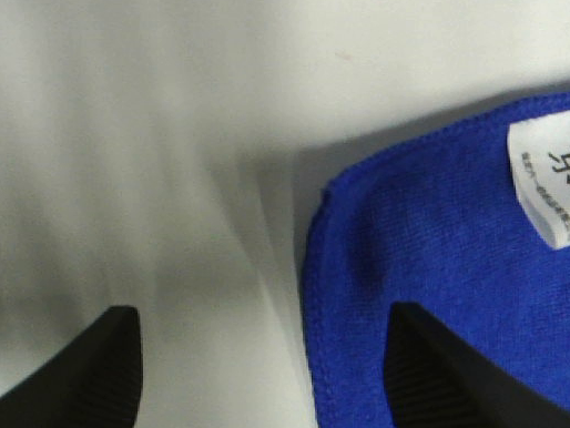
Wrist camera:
In terms of distance to the camera, between the surface at (354,258) and the surface at (498,354) the larger belongs to the surface at (498,354).
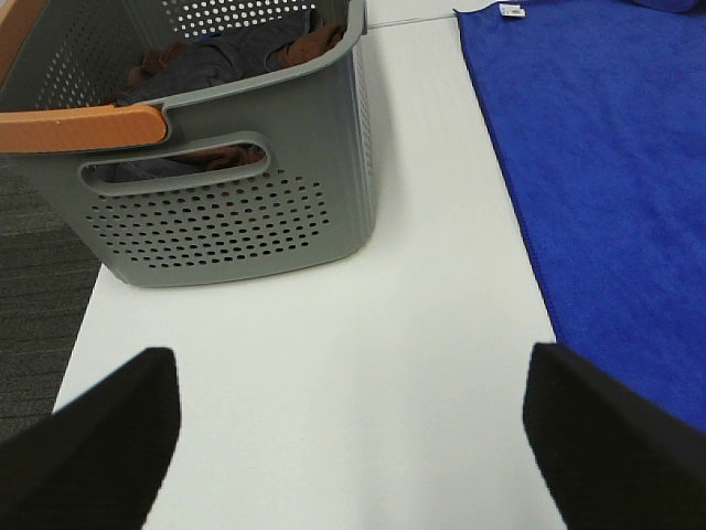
In terms of distance to the camera, between the surface at (635,412) and the surface at (437,478) the larger belongs to the surface at (437,478).
